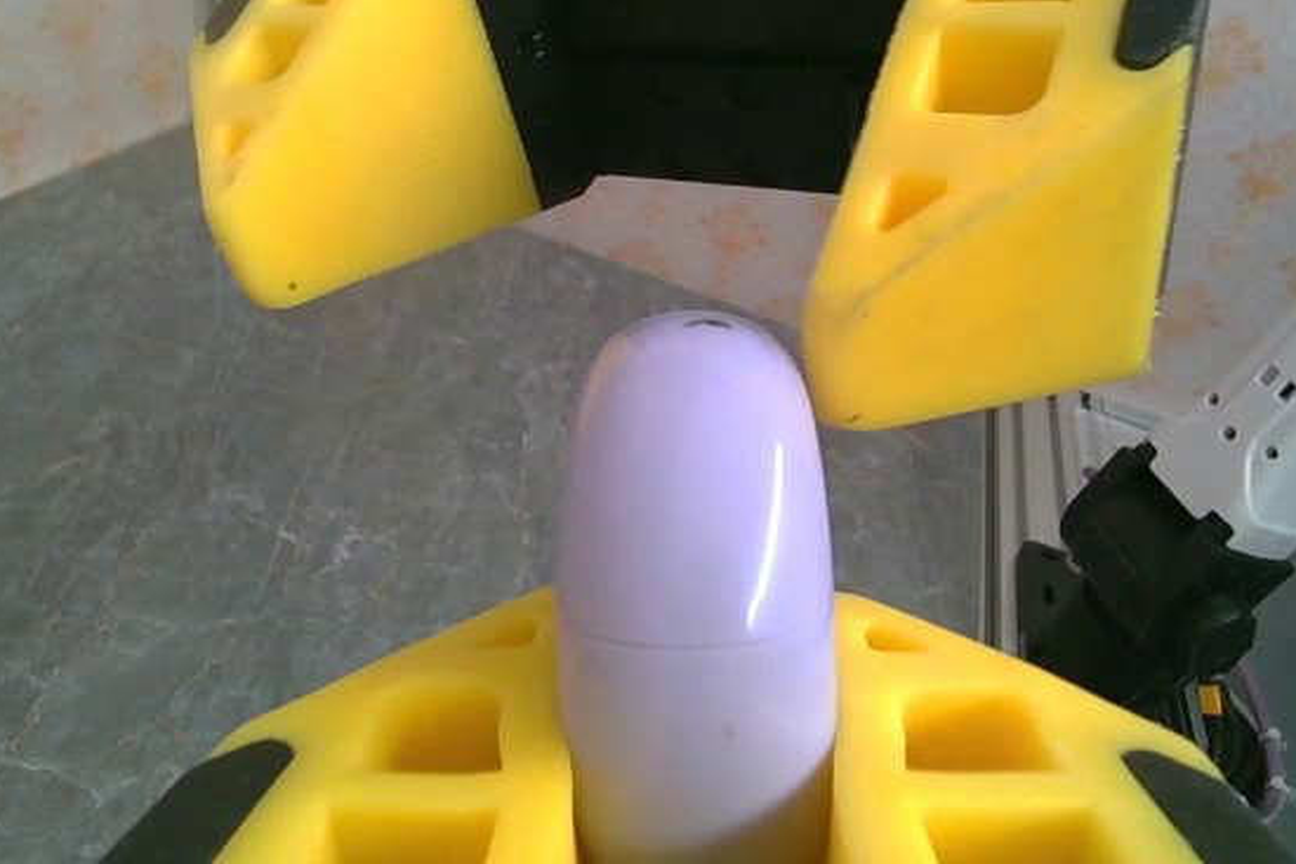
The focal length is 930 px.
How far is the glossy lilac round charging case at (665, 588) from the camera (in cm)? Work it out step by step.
Actual size: about 1.9 cm
Edge pixels: (557, 591), (832, 585)
Size in pixels = sqrt((832 - 557)^2 + (591 - 585)^2) = 275 px
Depth = focal length * actual size / size in pixels = 930 * 1.9 / 275 = 6.4 cm
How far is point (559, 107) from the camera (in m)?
0.165
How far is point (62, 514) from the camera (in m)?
0.443
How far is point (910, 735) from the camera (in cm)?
6.8
